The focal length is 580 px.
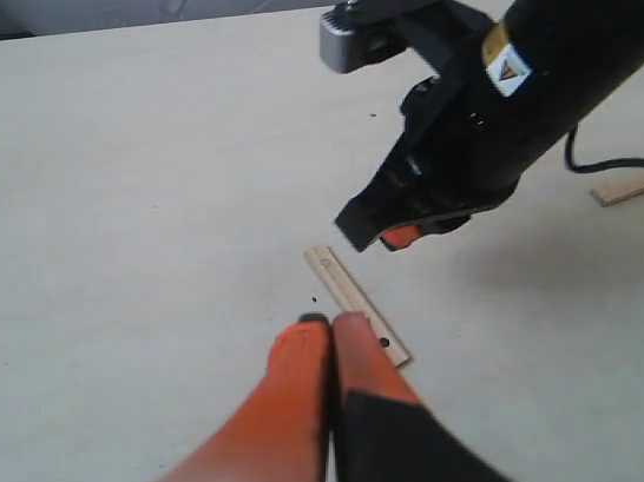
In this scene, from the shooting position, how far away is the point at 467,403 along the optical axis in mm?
389

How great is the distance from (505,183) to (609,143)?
354 mm

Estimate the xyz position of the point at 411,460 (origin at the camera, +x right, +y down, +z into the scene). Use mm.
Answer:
(10, 26, 70)

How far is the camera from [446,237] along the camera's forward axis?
0.473 meters

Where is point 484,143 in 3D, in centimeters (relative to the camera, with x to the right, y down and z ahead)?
(6.9, -4.2, 24.4)

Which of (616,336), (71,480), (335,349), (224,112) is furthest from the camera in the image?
(224,112)

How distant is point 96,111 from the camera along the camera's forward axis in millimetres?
533

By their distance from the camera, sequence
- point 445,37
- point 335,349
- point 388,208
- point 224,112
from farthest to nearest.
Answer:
point 224,112 > point 388,208 > point 445,37 > point 335,349

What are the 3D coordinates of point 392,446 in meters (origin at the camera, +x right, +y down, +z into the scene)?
(0.009, 0.025, 0.073)

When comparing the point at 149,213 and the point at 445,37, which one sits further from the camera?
the point at 149,213

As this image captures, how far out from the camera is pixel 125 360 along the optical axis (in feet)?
1.285

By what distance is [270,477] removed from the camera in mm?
66

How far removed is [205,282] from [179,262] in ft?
0.090

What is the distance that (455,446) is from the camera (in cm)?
7.5

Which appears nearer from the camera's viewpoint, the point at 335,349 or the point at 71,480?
the point at 335,349

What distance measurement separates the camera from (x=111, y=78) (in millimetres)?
563

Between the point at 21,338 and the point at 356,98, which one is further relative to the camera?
the point at 356,98

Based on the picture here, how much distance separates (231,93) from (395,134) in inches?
6.53

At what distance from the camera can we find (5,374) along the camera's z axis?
381 millimetres

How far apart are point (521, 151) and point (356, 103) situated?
0.345 metres

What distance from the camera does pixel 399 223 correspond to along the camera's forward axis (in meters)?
0.289

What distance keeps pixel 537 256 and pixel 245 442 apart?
433 mm

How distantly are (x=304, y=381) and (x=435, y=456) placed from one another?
0.025 meters
